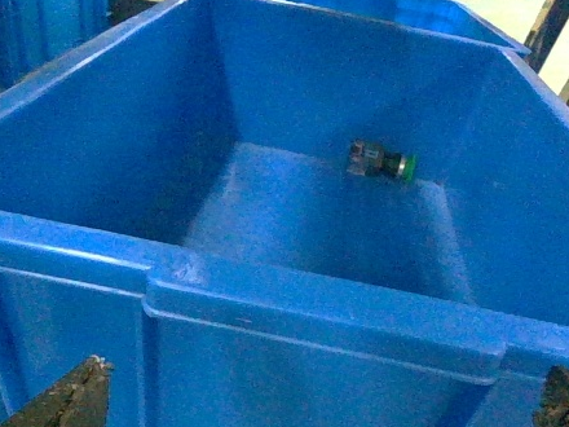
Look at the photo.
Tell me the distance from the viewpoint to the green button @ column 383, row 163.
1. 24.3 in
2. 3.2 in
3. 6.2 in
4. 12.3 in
1.
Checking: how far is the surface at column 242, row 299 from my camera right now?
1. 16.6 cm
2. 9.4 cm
1.
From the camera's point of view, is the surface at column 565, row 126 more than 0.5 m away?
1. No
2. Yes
1.
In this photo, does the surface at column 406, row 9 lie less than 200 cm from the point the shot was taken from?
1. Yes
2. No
1.
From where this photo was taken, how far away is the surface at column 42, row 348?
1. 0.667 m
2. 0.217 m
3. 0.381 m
2.
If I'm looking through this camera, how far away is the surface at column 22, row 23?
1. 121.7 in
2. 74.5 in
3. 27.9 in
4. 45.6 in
3.
